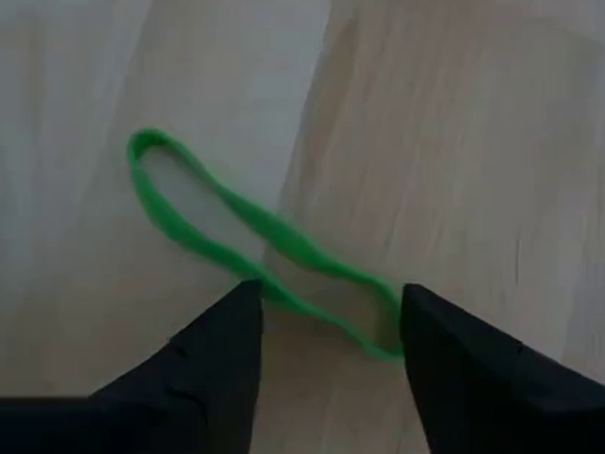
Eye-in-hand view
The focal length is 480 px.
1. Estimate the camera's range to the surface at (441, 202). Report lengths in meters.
0.129 meters
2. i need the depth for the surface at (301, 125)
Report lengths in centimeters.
12.2 centimeters
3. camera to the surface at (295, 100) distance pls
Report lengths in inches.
4.8 inches
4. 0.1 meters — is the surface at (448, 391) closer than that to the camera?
Yep
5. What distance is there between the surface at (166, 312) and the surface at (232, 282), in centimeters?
1.7 centimeters
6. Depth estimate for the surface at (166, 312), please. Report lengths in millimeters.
112 millimeters
